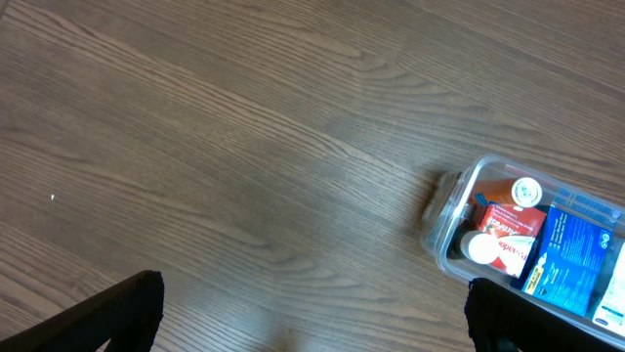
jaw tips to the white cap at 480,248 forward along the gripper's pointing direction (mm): 174
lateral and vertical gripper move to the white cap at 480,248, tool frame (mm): right by 162 and down by 125
